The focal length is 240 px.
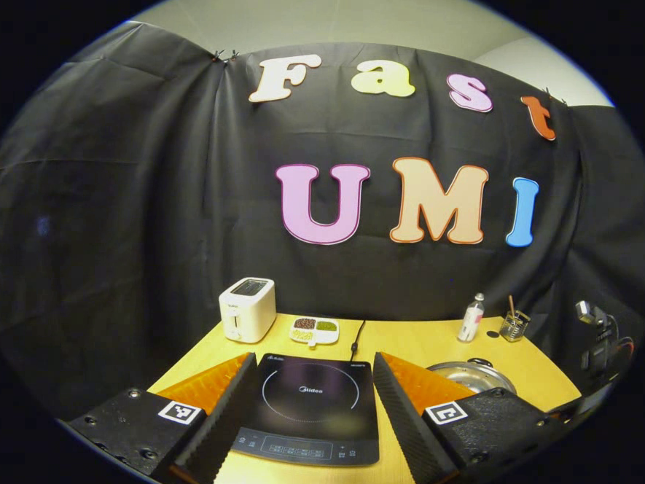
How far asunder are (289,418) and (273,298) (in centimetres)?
47.5

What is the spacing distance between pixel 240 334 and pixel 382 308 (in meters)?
0.48

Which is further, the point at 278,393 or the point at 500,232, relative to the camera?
the point at 500,232

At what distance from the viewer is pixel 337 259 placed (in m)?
0.76

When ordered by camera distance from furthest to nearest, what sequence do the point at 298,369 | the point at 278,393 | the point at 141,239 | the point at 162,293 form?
the point at 162,293 > the point at 141,239 > the point at 298,369 > the point at 278,393

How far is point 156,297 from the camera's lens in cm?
62.8

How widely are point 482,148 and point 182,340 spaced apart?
139.5 cm

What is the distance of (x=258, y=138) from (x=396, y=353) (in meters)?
0.91

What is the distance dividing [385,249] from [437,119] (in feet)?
1.81

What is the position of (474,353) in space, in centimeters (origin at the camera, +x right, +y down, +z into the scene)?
(45.7, 36.7, 50.9)

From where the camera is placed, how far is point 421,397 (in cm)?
7.6

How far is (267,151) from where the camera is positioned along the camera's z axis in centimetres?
74.5

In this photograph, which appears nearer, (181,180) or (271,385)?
(271,385)

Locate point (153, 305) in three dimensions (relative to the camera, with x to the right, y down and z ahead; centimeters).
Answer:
(-57.2, 23.7, 60.8)

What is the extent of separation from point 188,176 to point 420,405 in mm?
911

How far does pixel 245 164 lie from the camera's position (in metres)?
0.76

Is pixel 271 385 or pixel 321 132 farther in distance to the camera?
pixel 321 132

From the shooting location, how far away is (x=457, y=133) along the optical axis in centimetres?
61.7

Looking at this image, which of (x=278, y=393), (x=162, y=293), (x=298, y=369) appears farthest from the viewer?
(x=162, y=293)

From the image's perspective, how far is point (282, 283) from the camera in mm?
815

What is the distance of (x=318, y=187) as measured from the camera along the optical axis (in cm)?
73.8

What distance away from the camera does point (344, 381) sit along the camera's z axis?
1.359 ft

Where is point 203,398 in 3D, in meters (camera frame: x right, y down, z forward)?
(-0.052, 0.077, 0.070)
